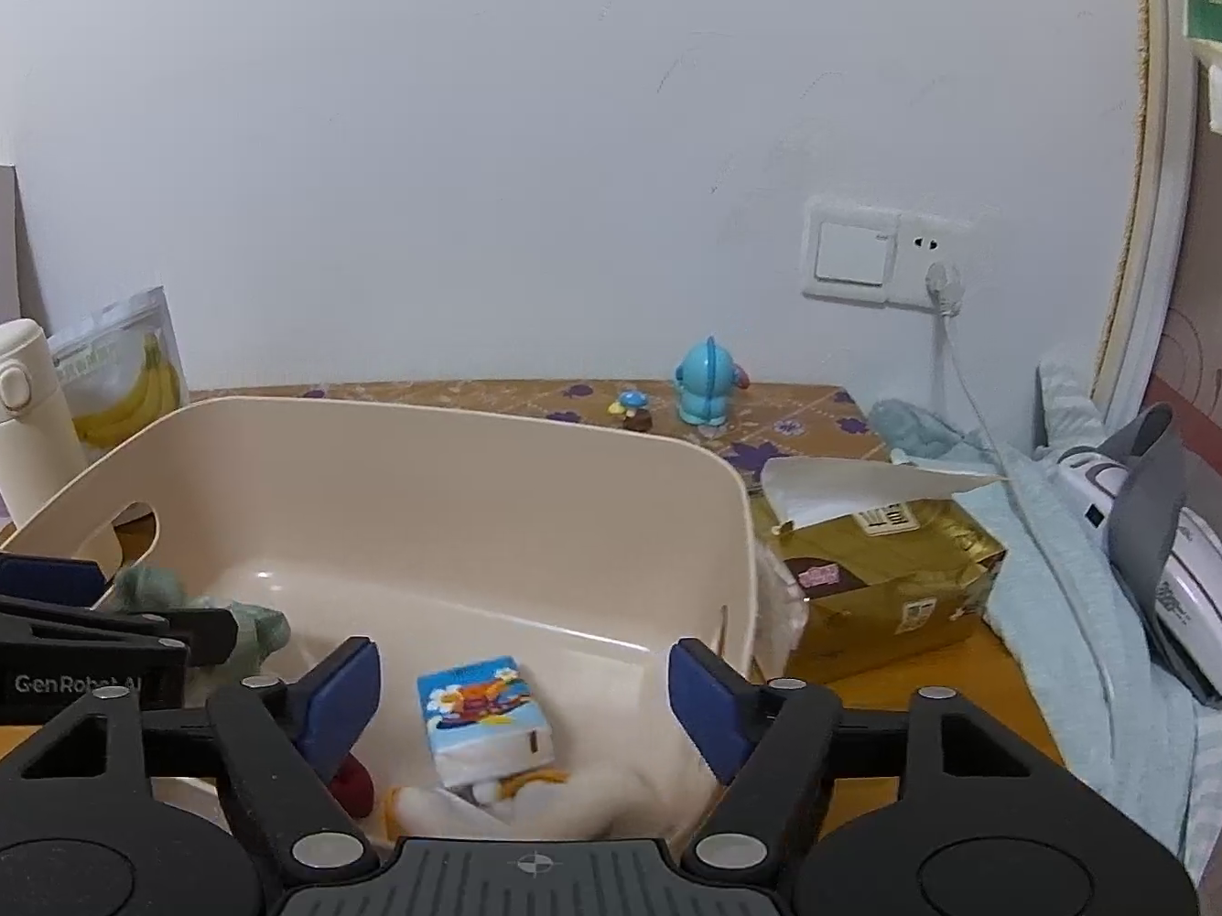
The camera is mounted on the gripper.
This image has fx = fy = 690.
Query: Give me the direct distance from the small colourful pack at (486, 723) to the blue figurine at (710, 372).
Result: I get 33.7 cm.
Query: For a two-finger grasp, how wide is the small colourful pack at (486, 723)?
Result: About 4.8 cm.
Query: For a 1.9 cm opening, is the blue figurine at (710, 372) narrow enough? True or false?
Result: False.
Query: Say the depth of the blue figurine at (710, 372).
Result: It's about 50.6 cm away.
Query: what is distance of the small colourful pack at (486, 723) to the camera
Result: Its depth is about 27.3 cm.
